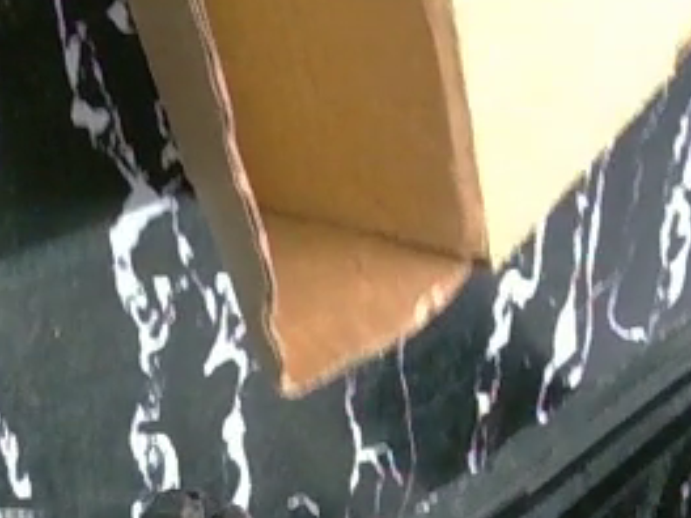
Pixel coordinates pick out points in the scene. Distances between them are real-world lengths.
Any idea how far pixel 155,427 is from pixel 66,74? -> ~0.070 m
Find which of pixel 155,427 and pixel 291,435 lies farther from the camera. -> Pixel 291,435
How far away from the viewer does pixel 66,74 sit? -> ~0.180 m
Please tell me the depth of pixel 145,35 as seen from the camera. -> ~0.179 m
